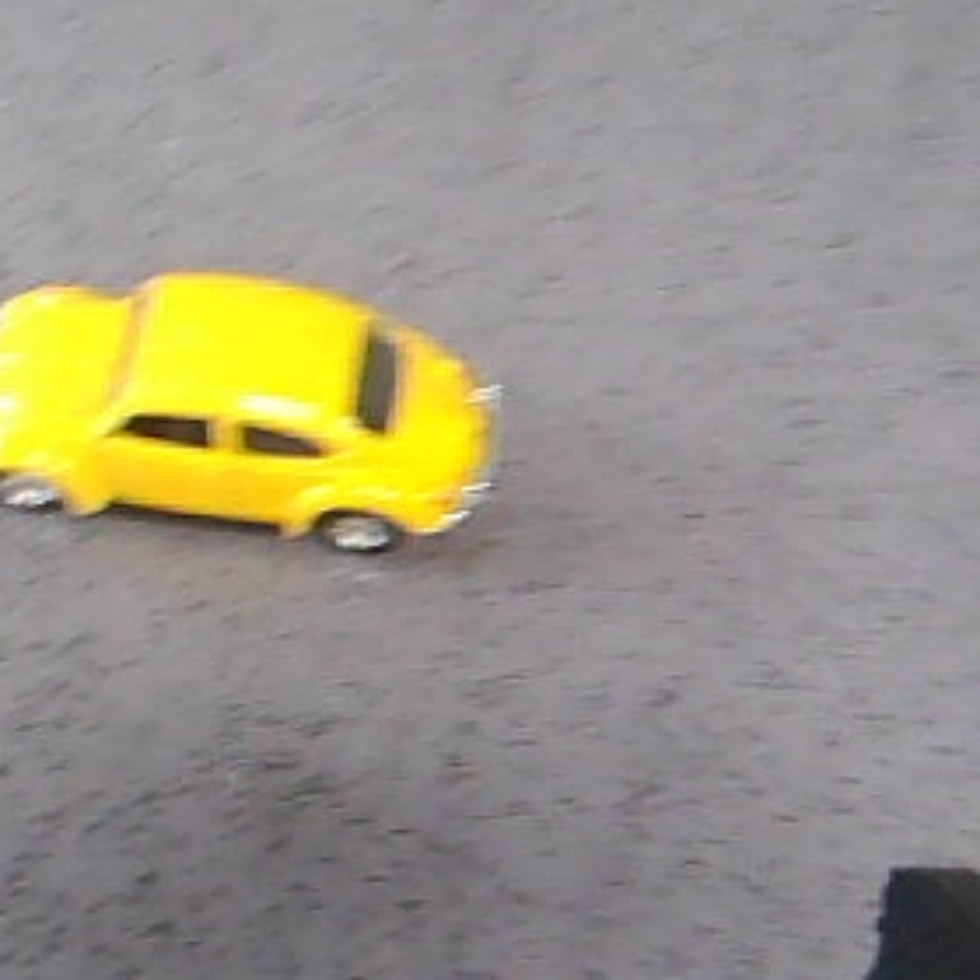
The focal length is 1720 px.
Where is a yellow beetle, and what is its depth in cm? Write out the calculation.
Pixel: (246, 397)
Edge pixels: (208, 515), (239, 273)
Span in the image = √((239 − 208)² + (515 − 273)²) = 244 px
Physical span ≈ 4.9 cm
Depth = focal length × physical span ÷ span in the image = 1720 × 4.9 ÷ 244 = 34.5 cm
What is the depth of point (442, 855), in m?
0.32
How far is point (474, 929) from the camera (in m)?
0.31
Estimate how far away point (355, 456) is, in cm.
33.2
